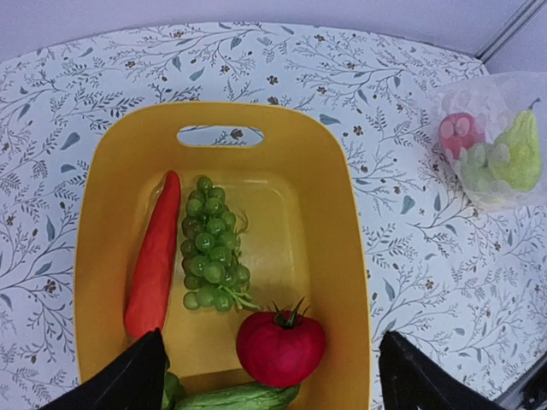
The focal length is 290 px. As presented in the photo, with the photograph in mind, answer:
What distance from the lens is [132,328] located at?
0.229 meters

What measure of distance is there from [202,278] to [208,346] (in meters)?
0.077

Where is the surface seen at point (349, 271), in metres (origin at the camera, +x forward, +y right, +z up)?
(0.225, 0.063, -0.056)

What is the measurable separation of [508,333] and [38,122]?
31.41 inches

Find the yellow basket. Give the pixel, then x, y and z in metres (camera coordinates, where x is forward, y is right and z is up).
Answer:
(346, 222), at (0.231, 0.061, -0.017)

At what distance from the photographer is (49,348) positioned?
0.232 m

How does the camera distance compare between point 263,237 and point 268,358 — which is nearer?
point 268,358

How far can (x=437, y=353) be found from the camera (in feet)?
1.024

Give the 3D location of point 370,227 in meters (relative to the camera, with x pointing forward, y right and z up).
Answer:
(0.349, 0.124, -0.033)

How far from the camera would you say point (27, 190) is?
280 mm

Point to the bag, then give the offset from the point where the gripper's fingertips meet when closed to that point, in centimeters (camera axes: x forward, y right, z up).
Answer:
[500, 149], offset (19.5, 29.2, 11.8)

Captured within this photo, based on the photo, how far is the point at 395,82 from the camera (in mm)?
447

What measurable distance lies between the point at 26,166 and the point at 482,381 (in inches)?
28.56

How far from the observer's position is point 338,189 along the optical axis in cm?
24.2

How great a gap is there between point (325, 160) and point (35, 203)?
13.41 inches

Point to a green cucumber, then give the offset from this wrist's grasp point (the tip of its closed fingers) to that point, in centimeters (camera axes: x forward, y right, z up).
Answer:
[235,398], offset (13.4, -3.3, -13.2)

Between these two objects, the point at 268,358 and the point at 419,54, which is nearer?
the point at 268,358

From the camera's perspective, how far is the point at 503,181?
0.297m

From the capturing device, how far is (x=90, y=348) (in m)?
0.166

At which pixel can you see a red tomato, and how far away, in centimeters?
(281, 346), 21.7 centimeters

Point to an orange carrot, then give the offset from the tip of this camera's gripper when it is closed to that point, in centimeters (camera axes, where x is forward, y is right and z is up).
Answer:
(155,260), offset (16.2, -10.9, -0.4)

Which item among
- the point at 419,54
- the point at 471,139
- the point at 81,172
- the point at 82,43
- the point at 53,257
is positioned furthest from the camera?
the point at 419,54
